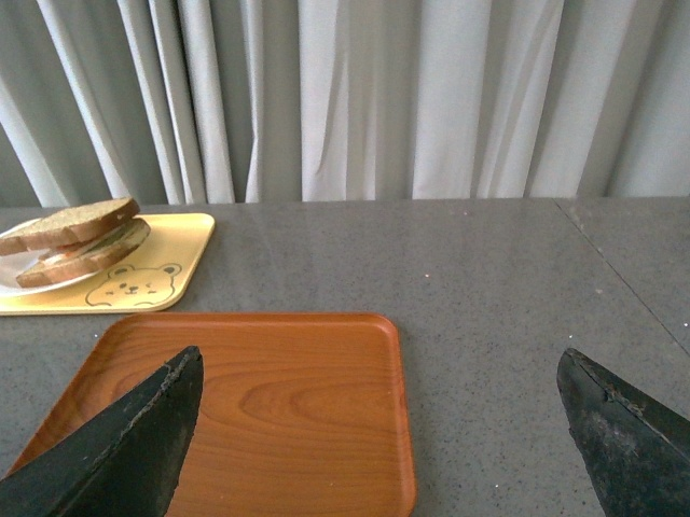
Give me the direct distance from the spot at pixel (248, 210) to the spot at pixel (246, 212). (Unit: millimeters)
6
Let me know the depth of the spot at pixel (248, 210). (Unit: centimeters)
69.0
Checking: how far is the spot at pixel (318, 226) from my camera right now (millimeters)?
644
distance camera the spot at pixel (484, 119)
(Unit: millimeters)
625
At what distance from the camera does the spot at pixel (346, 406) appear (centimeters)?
37.2
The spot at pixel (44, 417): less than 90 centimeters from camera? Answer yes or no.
Yes.
